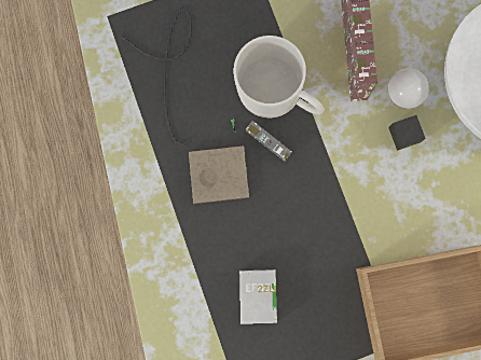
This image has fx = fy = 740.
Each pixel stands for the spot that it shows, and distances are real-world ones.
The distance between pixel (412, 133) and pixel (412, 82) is 7.1 cm.
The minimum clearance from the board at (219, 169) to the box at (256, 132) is 2.0 cm.
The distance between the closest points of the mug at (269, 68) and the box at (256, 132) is 1.2 cm.
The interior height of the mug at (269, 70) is 9.4 cm.
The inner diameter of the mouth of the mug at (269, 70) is 9.0 cm.
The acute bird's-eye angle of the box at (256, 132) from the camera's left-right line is 39 deg.
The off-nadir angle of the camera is 6 deg.
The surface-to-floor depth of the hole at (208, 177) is 0.4 cm.
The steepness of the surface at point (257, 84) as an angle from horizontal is 0 deg.
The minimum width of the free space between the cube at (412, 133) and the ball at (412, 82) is 1.2 cm.
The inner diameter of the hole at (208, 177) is 2.6 cm.
